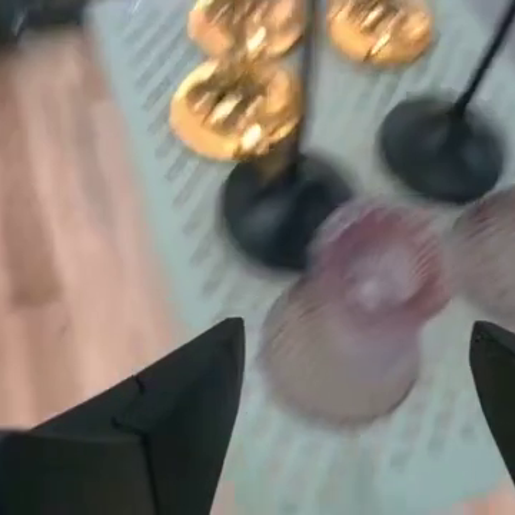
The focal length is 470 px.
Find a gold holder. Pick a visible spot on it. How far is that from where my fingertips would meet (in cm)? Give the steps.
Where the fingertips would meet: pixel (360, 338), depth ~ 10.9 cm
Gold holder: pixel (379, 29), depth ~ 26.9 cm
Ahead = object depth - fingertip depth = 26.9 - 10.9 = 16.0 cm
Right of the fingertips ~ 2.7 cm
Down from the fingertips ~ -15.2 cm
Distance = sqrt(ahead**2 + right**2 + down**2) = sqrt(16.0**2 + 2.7**2 + (-15.2)**2) = 22.2 cm
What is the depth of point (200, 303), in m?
0.202
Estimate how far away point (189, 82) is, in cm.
24.4
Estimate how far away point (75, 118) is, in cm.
42.3
